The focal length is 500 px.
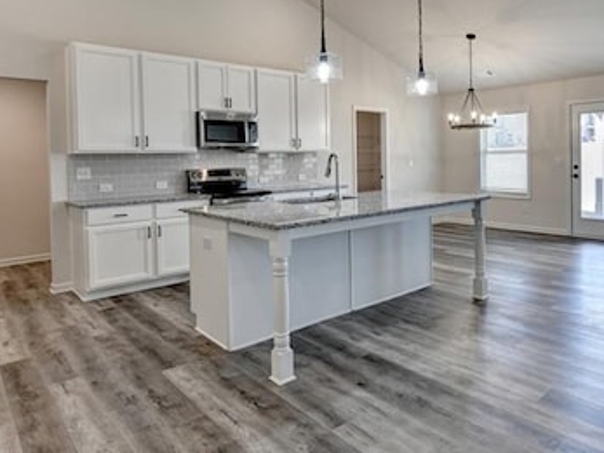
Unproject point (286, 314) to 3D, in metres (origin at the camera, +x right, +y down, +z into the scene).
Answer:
(-0.07, 0.48, 2.90)

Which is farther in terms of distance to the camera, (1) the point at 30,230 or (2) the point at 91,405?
(1) the point at 30,230

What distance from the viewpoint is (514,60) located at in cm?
646

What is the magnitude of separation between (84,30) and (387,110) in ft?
14.5

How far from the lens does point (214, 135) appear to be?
5.40m

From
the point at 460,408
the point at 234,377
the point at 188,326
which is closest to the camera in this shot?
the point at 460,408

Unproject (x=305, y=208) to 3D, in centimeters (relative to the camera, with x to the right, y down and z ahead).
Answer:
(4, -14, 343)

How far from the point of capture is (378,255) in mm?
4215

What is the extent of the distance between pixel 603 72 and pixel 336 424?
6323mm

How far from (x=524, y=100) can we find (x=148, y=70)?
5.55m

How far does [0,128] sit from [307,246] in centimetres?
459

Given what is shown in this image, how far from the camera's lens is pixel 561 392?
8.62 feet

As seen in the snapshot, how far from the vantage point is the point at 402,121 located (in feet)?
26.1

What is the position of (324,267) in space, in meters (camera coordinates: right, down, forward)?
(0.19, 0.29, 3.84)

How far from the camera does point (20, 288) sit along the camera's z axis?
5306 mm

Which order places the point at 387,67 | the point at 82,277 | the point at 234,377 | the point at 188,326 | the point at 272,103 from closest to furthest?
the point at 234,377 → the point at 188,326 → the point at 82,277 → the point at 272,103 → the point at 387,67

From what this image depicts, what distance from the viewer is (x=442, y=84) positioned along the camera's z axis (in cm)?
795

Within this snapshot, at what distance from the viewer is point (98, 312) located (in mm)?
4433

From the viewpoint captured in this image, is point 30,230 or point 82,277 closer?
point 82,277

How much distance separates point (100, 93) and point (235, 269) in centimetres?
250

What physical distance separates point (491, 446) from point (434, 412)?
356 mm

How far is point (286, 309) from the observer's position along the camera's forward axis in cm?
290

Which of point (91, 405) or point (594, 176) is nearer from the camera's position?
point (91, 405)
